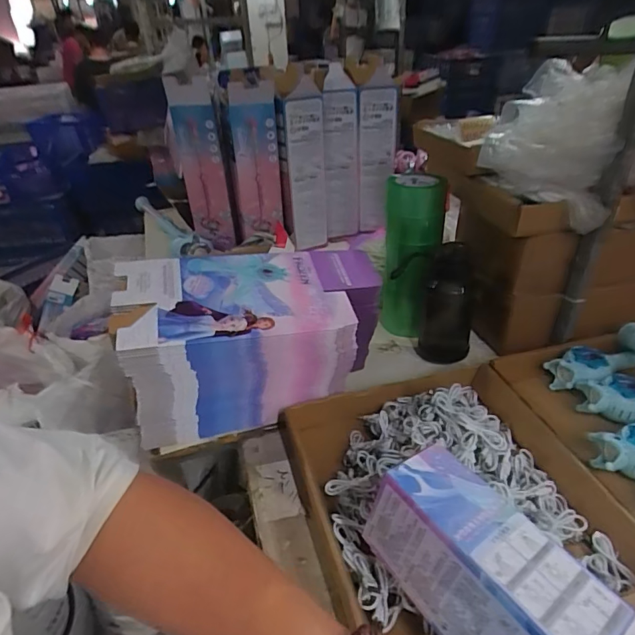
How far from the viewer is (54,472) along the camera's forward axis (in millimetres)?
273

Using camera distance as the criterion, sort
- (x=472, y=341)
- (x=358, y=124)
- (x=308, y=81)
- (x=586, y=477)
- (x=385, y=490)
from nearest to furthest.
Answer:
(x=385, y=490)
(x=586, y=477)
(x=472, y=341)
(x=308, y=81)
(x=358, y=124)

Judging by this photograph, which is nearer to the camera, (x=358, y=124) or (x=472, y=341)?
(x=472, y=341)

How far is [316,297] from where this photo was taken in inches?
28.67

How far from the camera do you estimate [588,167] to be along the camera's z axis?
716 mm

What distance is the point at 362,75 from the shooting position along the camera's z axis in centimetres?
143.9

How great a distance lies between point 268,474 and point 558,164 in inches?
26.03

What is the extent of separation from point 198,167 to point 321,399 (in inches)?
31.76

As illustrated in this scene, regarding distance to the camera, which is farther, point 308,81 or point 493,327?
point 308,81

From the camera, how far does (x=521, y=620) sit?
1.213 feet

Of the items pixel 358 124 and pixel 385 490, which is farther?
pixel 358 124

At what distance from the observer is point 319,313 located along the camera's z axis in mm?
698

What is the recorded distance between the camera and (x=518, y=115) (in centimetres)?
76.1

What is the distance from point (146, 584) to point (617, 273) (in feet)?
3.02

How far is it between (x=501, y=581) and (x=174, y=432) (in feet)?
1.71

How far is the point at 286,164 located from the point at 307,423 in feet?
2.54

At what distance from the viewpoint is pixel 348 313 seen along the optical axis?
71.7cm

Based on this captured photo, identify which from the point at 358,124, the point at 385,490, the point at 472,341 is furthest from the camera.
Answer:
the point at 358,124

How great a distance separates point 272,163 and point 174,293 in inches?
26.97

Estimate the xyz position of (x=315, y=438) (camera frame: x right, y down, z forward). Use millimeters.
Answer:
(-4, 203, 769)

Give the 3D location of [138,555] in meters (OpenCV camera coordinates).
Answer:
(-0.113, 0.150, 0.289)

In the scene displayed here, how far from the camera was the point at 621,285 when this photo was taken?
878 millimetres

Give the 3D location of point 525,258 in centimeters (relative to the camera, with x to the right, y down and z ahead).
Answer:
(36.0, -10.3, 79.8)
